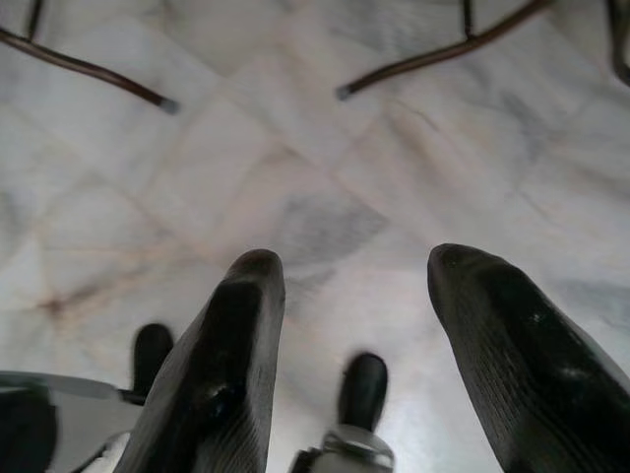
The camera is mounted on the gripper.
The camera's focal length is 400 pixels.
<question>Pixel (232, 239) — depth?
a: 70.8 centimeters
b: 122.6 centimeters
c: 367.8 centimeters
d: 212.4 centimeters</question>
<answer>a</answer>
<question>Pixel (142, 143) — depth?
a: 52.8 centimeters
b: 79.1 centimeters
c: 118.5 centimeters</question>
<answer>b</answer>
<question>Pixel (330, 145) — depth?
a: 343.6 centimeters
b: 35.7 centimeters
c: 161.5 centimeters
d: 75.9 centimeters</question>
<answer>d</answer>
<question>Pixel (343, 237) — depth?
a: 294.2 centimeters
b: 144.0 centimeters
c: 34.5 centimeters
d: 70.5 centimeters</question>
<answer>d</answer>
